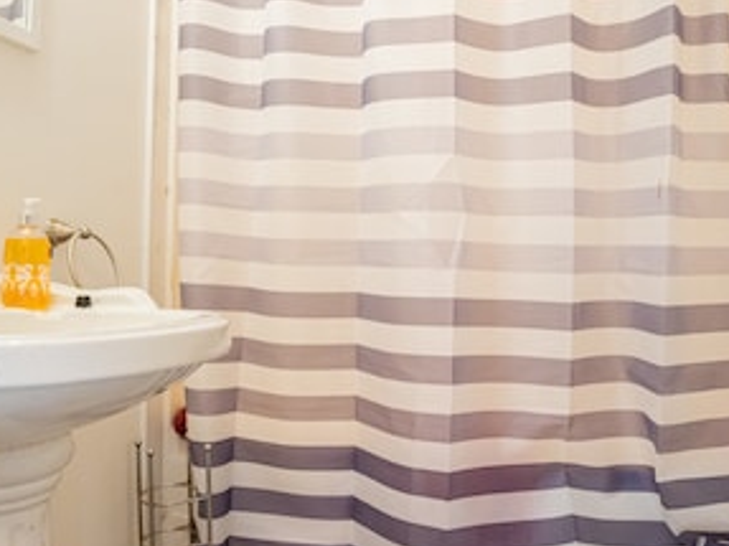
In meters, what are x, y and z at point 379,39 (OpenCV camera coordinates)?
(0.03, -0.51, 1.47)

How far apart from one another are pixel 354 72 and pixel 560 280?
2.13 ft

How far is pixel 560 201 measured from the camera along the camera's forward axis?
56.8 inches

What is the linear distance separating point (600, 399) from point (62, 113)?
1261mm

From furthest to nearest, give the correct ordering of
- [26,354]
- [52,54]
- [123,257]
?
1. [123,257]
2. [52,54]
3. [26,354]

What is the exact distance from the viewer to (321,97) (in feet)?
5.04

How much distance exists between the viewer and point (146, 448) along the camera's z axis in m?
1.61

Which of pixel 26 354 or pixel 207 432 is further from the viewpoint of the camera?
pixel 207 432

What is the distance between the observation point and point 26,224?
1.09 m

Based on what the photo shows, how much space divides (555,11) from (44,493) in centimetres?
130

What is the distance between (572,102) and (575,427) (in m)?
0.68

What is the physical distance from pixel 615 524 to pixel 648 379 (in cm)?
31

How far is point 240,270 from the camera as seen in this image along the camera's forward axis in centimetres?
157

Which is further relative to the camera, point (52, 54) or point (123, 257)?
point (123, 257)

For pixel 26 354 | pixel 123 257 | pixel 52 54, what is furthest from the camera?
pixel 123 257

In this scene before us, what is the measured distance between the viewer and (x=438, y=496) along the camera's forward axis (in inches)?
56.6

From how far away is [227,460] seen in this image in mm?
1587

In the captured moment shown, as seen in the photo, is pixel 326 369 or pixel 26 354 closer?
pixel 26 354

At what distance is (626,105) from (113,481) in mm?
1391

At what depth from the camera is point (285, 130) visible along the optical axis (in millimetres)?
1541

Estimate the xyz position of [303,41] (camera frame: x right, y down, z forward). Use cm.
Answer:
(-14, -53, 153)

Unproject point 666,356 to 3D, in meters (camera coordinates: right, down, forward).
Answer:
(0.61, 0.17, 1.41)

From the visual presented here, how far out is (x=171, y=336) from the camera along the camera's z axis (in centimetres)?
74
